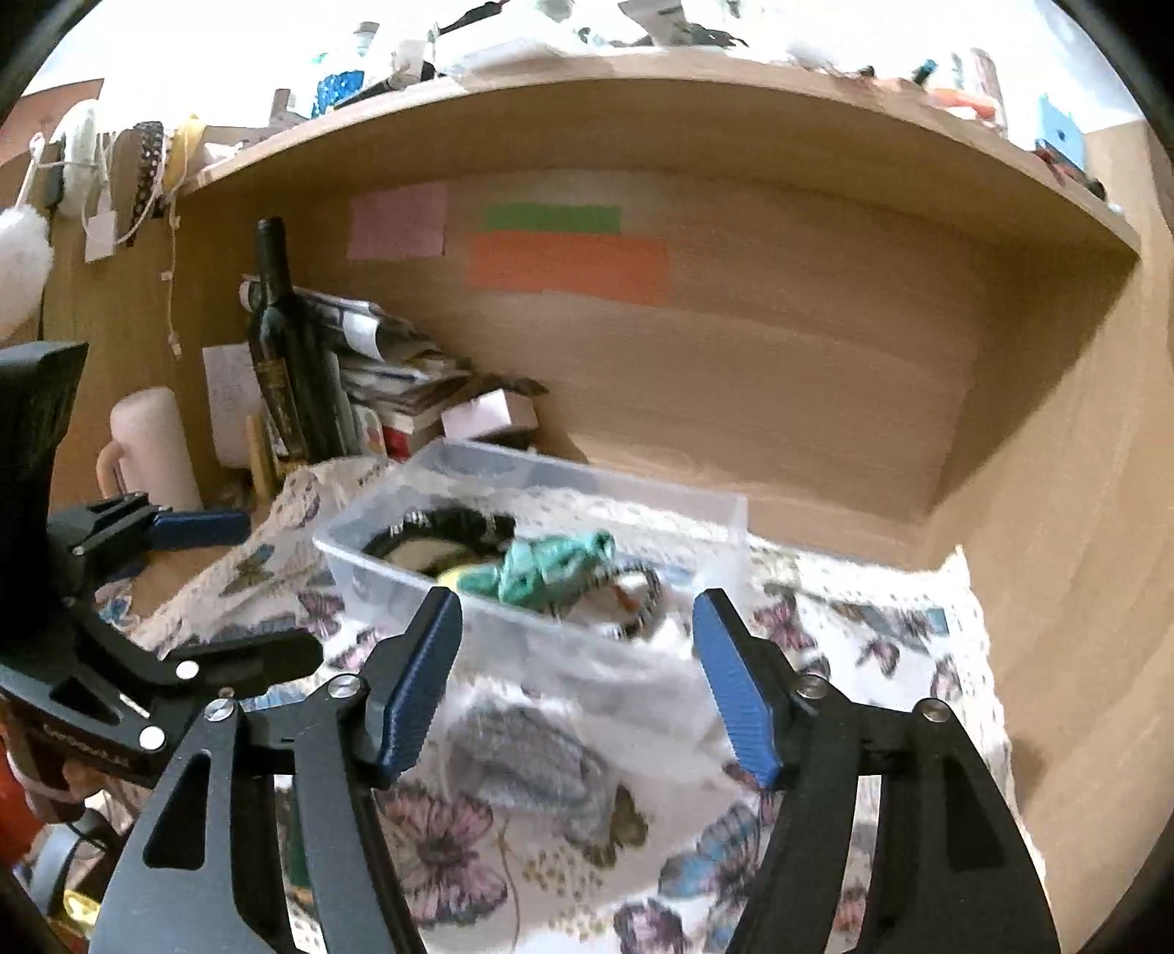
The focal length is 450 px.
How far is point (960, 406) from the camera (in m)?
0.312
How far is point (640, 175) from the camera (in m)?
0.334
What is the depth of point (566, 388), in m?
0.454
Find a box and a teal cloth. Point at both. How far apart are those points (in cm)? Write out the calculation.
Box: pixel (613, 677), depth ≈ 21.3 cm
Teal cloth: pixel (540, 574), depth ≈ 21.5 cm
Offset in the image plane ≈ 6.4 cm
Depth offset = 21.5 - 21.3 = 0.2 cm
Straight-line distance = sqrt(offset in the image plane^2 + depth offset^2) = sqrt(6.4^2 + 0.2^2) = 6.4 cm
